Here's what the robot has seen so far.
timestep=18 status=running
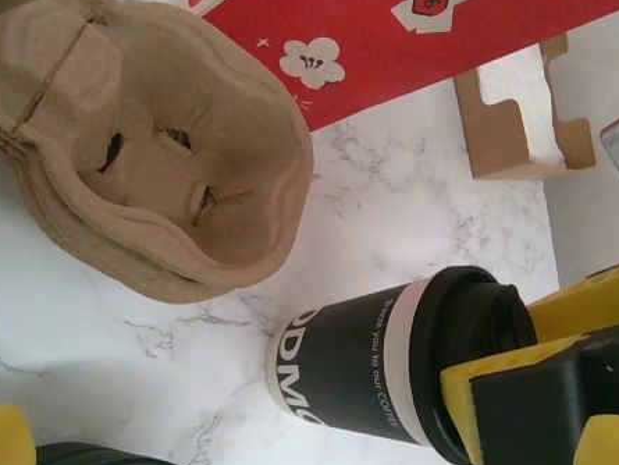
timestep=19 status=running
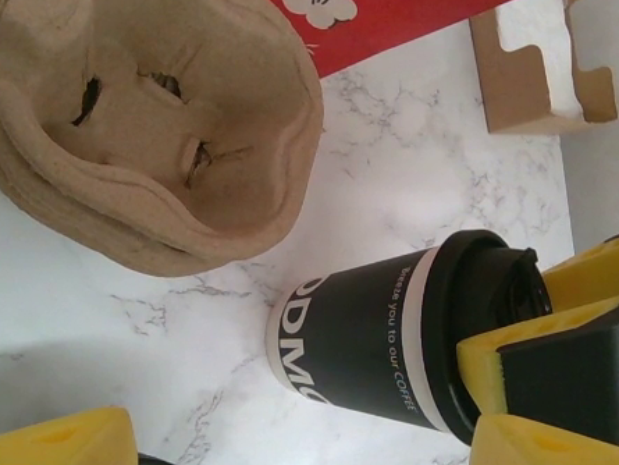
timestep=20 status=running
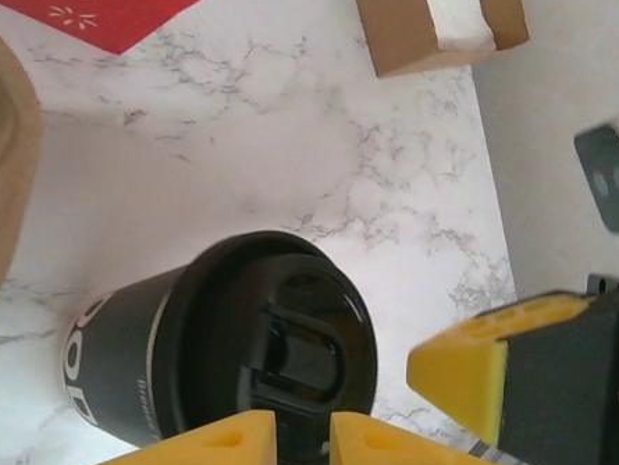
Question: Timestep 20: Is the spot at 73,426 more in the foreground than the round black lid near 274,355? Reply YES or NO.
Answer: NO.

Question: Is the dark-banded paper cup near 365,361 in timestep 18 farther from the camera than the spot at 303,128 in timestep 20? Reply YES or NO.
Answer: NO.

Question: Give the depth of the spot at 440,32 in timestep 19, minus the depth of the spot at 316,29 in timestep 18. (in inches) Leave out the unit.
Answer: 7.1

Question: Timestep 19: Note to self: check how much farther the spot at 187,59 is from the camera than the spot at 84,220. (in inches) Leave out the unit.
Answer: 2.1

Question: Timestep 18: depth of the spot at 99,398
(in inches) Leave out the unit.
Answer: 9.2

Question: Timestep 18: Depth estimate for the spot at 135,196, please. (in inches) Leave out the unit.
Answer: 9.2

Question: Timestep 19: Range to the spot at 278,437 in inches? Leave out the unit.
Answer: 10.9

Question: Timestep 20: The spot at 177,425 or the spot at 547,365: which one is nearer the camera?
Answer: spot at 177,425

